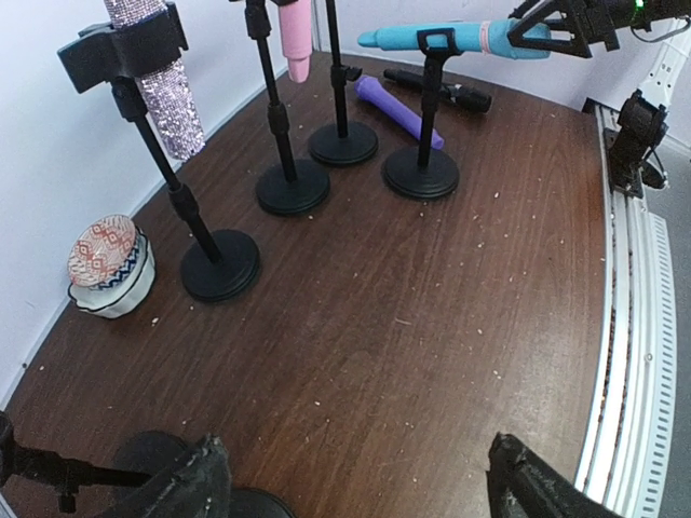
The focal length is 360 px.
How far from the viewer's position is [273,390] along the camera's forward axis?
14.44 inches

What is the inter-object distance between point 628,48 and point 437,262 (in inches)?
26.30

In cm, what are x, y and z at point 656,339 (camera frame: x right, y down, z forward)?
(39.7, 9.1, 36.0)

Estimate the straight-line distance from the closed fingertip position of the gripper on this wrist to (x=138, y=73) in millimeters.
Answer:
262

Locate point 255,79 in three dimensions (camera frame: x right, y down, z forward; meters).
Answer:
(-0.222, -0.424, 0.713)

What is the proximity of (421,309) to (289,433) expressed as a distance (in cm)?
20.0

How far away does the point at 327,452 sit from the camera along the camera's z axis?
0.329m

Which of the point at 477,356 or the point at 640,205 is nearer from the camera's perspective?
the point at 477,356

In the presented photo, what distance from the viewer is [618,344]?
366mm

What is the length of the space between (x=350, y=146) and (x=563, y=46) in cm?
36.2

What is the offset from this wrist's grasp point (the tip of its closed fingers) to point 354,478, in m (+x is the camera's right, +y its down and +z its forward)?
(-0.002, 0.149, 0.220)

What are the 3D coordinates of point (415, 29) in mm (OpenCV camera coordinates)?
(63, -255, 325)

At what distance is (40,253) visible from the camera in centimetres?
39.9

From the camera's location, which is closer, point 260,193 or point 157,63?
point 157,63

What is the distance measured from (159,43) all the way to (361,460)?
15.29 inches

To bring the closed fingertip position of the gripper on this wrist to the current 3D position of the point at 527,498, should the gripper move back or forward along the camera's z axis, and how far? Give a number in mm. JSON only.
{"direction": "back", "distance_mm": 26}

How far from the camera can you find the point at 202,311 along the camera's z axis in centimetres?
42.2

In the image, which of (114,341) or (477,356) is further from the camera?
(114,341)

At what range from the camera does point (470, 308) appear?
408mm

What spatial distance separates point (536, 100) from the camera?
658 mm

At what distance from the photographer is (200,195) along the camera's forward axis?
535 mm

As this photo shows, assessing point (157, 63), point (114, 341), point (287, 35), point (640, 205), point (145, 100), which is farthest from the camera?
point (640, 205)

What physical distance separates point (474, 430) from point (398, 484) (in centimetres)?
9.4

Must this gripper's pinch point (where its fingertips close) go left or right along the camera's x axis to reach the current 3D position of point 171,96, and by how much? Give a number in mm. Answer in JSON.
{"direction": "left", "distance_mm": 140}

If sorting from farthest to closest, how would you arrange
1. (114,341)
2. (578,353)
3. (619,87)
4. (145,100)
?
(619,87) → (114,341) → (578,353) → (145,100)

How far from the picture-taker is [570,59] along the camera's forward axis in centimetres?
61.4

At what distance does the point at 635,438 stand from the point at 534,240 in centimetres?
29.1
